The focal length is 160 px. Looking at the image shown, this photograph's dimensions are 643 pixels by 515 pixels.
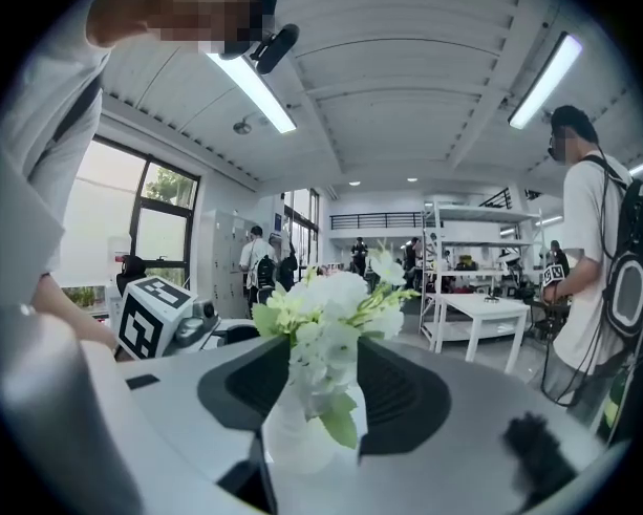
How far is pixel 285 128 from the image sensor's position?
1415mm

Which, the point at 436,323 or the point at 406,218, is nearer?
the point at 436,323

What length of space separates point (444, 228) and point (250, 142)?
5288 mm

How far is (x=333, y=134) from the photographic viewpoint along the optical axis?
1906 mm

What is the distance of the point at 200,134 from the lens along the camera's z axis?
1.645 meters

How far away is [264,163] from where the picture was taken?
2585 millimetres

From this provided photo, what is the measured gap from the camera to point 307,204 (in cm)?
467.8

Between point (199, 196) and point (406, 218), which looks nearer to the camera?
point (199, 196)

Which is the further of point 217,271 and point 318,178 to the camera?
point 318,178

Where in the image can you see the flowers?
(325, 308)

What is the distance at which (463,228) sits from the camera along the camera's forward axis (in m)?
3.752

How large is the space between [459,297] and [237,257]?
3167mm

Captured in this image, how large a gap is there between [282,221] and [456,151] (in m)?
3.975

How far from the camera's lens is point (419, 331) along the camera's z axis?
2.198 m

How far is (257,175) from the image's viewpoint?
2.992 metres

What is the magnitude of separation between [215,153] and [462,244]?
4085 millimetres

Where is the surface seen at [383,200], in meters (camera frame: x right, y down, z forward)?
(1.939, -1.785, 4.629)

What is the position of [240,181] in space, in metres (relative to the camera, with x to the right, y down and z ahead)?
(-1.590, -1.486, 2.763)
